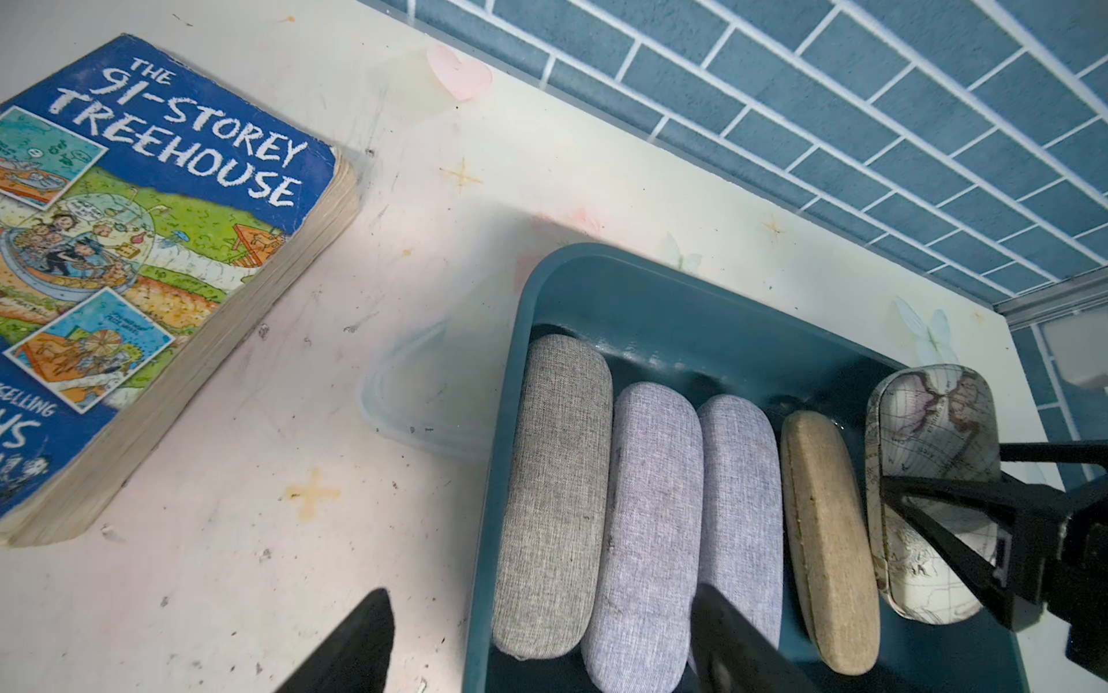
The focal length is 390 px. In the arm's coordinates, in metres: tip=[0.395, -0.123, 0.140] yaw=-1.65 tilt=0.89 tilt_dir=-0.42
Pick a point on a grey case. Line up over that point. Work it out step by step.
Grey case: pixel (557, 479)
Where the gripper would land: (484, 566)
Gap right in the image ≈ 0.046 m
Gap up in the image ≈ 0.034 m
Image right, in the arm's axes = (cos(yaw), sin(yaw)) = (cos(-1.65), sin(-1.65)) = (-0.079, -0.997)
Image up, in the arm's axes = (-sin(yaw), cos(yaw)) = (0.997, -0.079)
Move = gap right × image right + gap up × image up = 0.046 × (-0.079, -0.997) + 0.034 × (0.997, -0.079) = (0.030, -0.049) m
Target = tip + move = (0.395, -0.123) + (0.030, -0.049) = (0.425, -0.172) m
Length of the move = √(0.030² + (-0.049)²) = 0.057 m
Already lined up (within 0.02 m)? 0.057 ≥ 0.02, so no
